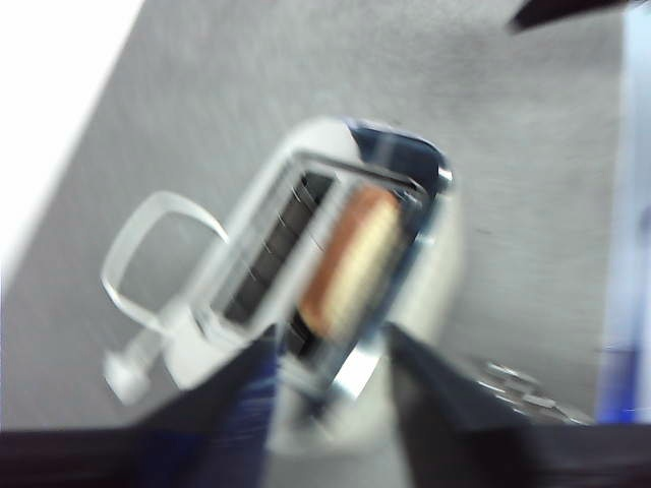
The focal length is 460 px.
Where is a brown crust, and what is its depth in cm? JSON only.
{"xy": [369, 195], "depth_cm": 34.5}
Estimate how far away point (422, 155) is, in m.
0.345
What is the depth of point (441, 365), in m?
0.102
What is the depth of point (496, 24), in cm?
59.1
